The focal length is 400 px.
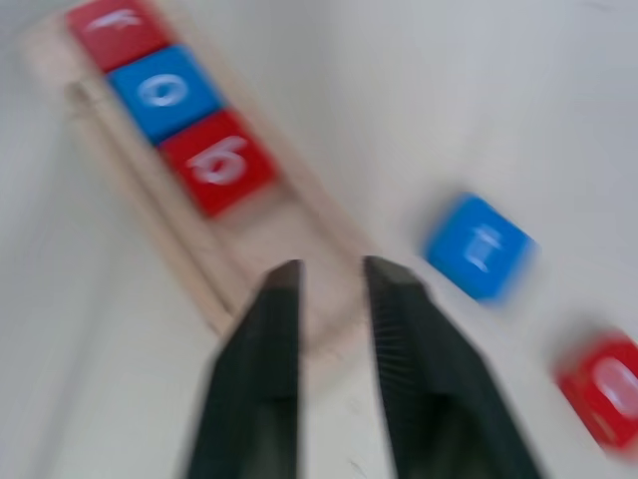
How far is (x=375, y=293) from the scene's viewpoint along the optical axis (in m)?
0.084

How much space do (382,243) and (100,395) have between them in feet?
0.396

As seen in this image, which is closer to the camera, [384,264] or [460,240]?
[384,264]

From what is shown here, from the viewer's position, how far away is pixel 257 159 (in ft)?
0.441

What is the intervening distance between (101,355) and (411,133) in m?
0.157

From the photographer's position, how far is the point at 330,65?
18.3 cm

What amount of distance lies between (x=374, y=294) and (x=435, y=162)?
0.106 m

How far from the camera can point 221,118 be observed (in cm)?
13.8

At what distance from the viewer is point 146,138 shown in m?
0.136

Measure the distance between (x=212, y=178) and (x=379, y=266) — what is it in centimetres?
6.9

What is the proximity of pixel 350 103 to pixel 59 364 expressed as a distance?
0.159 metres

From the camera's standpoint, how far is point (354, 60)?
18.6cm

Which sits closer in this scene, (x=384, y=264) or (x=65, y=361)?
(x=384, y=264)

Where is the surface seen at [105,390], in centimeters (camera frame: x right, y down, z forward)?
(-7.7, 5.6, 14.5)

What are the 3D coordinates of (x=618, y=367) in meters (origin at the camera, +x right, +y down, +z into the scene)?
(0.103, 0.043, 0.131)

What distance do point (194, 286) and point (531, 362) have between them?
125 millimetres

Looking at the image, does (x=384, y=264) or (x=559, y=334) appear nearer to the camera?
(x=384, y=264)

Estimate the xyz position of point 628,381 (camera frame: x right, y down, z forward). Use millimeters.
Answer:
(104, 47, 129)

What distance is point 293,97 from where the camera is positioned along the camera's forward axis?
174 mm

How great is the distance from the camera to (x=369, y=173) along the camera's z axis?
6.58 inches

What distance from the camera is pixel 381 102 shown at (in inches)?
7.08
